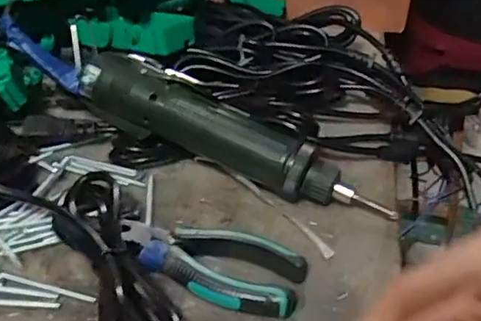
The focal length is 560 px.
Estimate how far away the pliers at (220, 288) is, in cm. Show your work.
Opposite edges: (121, 232), (305, 278)
True size parallel to the image plane ≈ 11.7 cm
Size in the image = √((305 − 121)² + (278 − 232)²) = 190 px
Distance from the camera = focal length × true size ÷ size in the image = 560 × 11.7 ÷ 190 = 34.5 cm
